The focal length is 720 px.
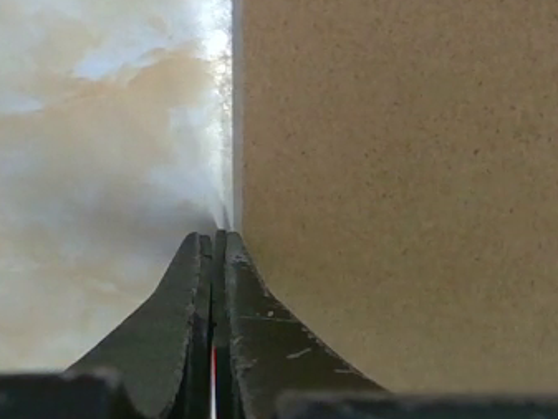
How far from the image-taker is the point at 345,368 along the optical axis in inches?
3.29

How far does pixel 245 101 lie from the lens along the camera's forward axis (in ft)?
0.457

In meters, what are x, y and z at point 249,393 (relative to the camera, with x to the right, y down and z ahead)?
(-0.003, 0.018, 0.073)

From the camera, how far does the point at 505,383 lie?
0.177 meters

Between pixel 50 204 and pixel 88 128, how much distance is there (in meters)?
0.018

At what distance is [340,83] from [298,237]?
34mm

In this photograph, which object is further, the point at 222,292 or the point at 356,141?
the point at 356,141

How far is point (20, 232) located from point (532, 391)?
12.3cm

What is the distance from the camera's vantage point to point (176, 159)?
14.2cm

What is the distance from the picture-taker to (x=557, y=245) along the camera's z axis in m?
0.161

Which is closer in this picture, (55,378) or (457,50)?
(55,378)

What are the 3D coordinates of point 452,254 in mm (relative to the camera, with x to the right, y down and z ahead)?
(37, 9, 159)

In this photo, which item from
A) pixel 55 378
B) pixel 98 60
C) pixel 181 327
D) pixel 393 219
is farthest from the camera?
pixel 393 219

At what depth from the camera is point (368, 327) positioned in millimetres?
165

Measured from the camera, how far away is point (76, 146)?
0.136m

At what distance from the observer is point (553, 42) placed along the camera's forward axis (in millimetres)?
140

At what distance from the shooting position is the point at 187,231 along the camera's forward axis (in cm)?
14.9

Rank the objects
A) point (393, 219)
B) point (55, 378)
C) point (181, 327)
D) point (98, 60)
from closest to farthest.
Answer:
point (55, 378) → point (181, 327) → point (98, 60) → point (393, 219)

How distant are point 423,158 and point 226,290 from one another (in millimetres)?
57

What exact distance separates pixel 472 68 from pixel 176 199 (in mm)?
64

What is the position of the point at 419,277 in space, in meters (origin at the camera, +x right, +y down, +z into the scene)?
(0.030, 0.014, 0.160)

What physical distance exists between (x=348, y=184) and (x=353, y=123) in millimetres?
13
